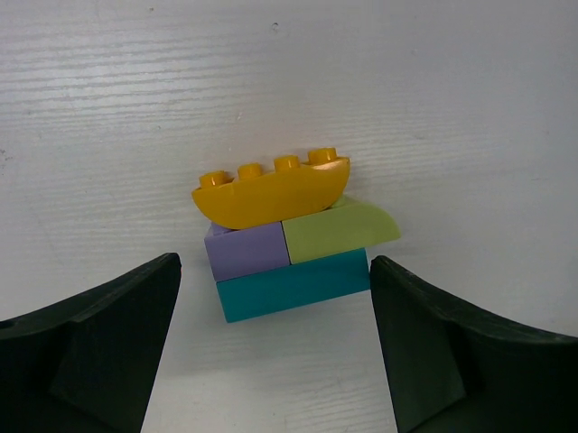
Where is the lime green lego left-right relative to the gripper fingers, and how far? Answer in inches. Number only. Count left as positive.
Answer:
-1.3
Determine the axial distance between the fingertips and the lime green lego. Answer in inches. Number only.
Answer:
0.3
